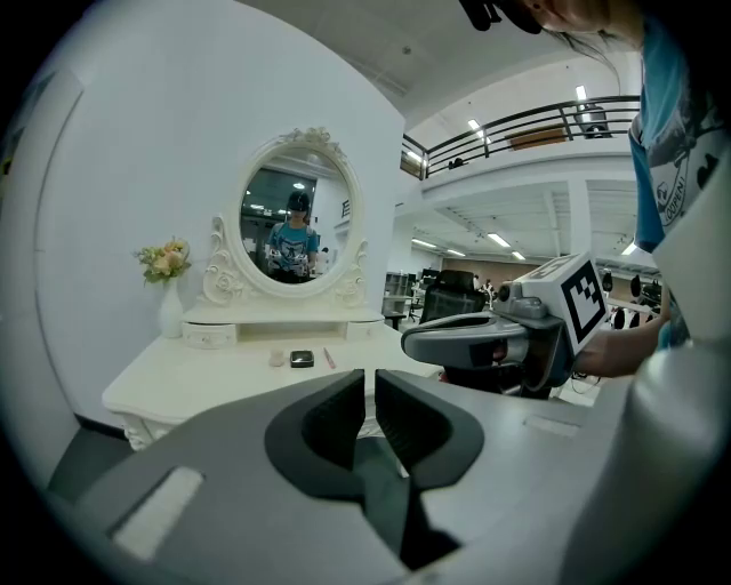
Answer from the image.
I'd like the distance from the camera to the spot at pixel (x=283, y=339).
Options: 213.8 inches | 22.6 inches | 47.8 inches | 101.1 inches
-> 22.6 inches
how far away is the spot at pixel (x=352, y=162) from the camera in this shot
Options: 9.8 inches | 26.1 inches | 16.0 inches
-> 26.1 inches
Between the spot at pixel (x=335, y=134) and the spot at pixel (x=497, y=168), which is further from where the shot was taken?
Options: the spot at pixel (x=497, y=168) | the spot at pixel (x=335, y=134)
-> the spot at pixel (x=497, y=168)
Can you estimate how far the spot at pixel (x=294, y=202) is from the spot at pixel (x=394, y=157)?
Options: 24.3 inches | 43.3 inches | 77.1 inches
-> 24.3 inches
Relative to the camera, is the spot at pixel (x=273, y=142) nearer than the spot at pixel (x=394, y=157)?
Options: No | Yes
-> Yes
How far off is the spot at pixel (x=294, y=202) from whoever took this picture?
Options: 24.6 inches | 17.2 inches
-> 24.6 inches
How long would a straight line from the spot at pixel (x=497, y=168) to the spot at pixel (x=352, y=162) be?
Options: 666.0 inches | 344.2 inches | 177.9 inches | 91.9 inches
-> 91.9 inches
